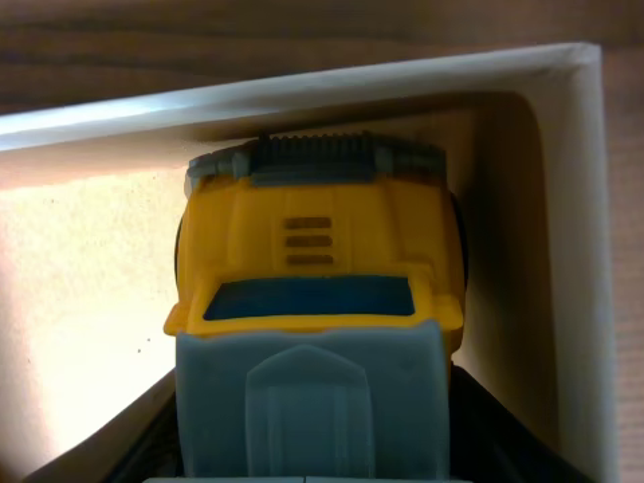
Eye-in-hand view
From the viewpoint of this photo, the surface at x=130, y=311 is 6.5 in away.
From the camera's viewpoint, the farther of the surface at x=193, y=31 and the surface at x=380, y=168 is the surface at x=193, y=31.
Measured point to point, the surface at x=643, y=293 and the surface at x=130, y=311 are 7.6 in apart.
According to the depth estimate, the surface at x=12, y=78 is 6.1 in from the camera.
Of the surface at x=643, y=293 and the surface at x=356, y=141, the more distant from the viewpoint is the surface at x=643, y=293.
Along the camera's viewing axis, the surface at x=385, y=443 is 2.6 in out.
